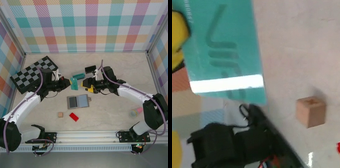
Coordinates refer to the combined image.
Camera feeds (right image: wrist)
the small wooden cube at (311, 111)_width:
4 centimetres.
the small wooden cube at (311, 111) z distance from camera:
32 centimetres.
